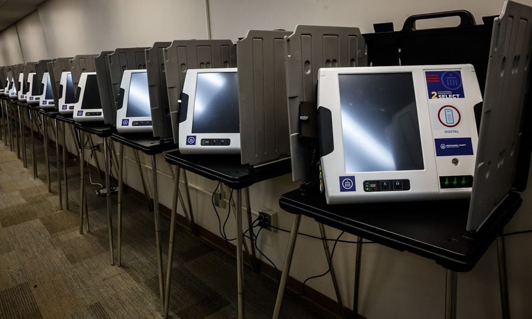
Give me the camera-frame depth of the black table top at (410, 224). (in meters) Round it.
Estimated at 1.28 m.
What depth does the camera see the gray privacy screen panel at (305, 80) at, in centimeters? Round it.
Its depth is about 152 cm.
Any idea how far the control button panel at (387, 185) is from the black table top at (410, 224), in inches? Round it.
Around 5 in, point to point.
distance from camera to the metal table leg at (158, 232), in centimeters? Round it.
Close to 230 cm.
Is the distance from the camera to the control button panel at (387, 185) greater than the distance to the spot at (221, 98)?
no
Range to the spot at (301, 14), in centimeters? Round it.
Depth: 220 cm.
